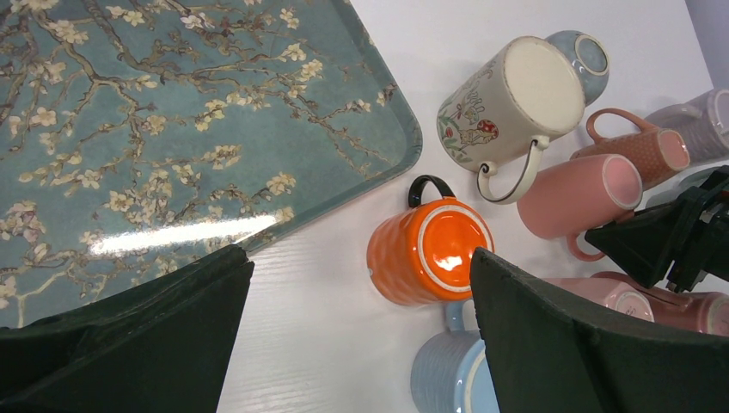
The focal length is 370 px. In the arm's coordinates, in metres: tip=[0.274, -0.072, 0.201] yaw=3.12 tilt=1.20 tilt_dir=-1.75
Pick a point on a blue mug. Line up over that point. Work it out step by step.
Blue mug: at (451, 385)
Spot straight below the gripper: (286, 286)
Error right in the picture ≈ 0.117 m
Error up in the picture ≈ -0.074 m
Picture right, in the arm's axes = (cos(yaw), sin(yaw)) = (cos(3.12), sin(3.12)) = (-1.000, 0.022)
Picture up, in the arm's axes = (-sin(yaw), cos(yaw)) = (-0.022, -1.000)
Move = error right × picture right + error up × picture up = 0.117 × (-1.000, 0.022) + (-0.074) × (-0.022, -1.000) = (-0.115, 0.077) m
Goal = tip + move = (0.274, -0.072) + (-0.115, 0.077) = (0.159, 0.005) m
Length of the move = √((-0.115)² + 0.077²) = 0.138 m
Lined up before moving (within 0.02 m)? 0.138 ≥ 0.02, so no
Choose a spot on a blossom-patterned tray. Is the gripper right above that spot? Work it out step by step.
Blossom-patterned tray: at (205, 116)
Spot straight below the gripper: (286, 286)
Error right in the picture ≈ -0.081 m
Error up in the picture ≈ 0.143 m
Picture right, in the arm's axes = (cos(yaw), sin(yaw)) = (cos(3.12), sin(3.12)) = (-1.000, 0.022)
Picture up, in the arm's axes = (-sin(yaw), cos(yaw)) = (-0.022, -1.000)
Move = error right × picture right + error up × picture up = -0.081 × (-1.000, 0.022) + 0.143 × (-0.022, -1.000) = (0.078, -0.145) m
Goal = tip + move = (0.274, -0.072) + (0.078, -0.145) = (0.352, -0.217) m
Length of the move = √(0.078² + (-0.145)²) = 0.165 m
Lined up (within 0.02 m)? 0.165 ≥ 0.02, so no
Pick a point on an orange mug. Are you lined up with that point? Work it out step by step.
Orange mug: at (424, 243)
Spot straight below the gripper: (286, 286)
Error right in the picture ≈ 0.090 m
Error up in the picture ≈ 0.030 m
Picture right, in the arm's axes = (cos(yaw), sin(yaw)) = (cos(3.12), sin(3.12)) = (-1.000, 0.022)
Picture up, in the arm's axes = (-sin(yaw), cos(yaw)) = (-0.022, -1.000)
Move = error right × picture right + error up × picture up = 0.090 × (-1.000, 0.022) + 0.030 × (-0.022, -1.000) = (-0.091, -0.028) m
Goal = tip + move = (0.274, -0.072) + (-0.091, -0.028) = (0.183, -0.100) m
Length of the move = √((-0.091)² + (-0.028)²) = 0.095 m
Lined up (within 0.02 m)? 0.095 ≥ 0.02, so no
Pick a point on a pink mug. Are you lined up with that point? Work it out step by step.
Pink mug: at (585, 193)
Spot straight below the gripper: (286, 286)
Error right in the picture ≈ 0.275 m
Error up in the picture ≈ 0.094 m
Picture right, in the arm's axes = (cos(yaw), sin(yaw)) = (cos(3.12), sin(3.12)) = (-1.000, 0.022)
Picture up, in the arm's axes = (-sin(yaw), cos(yaw)) = (-0.022, -1.000)
Move = error right × picture right + error up × picture up = 0.275 × (-1.000, 0.022) + 0.094 × (-0.022, -1.000) = (-0.277, -0.088) m
Goal = tip + move = (0.274, -0.072) + (-0.277, -0.088) = (-0.003, -0.160) m
Length of the move = √((-0.277)² + (-0.088)²) = 0.291 m
Lined up (within 0.02 m)? 0.291 ≥ 0.02, so no
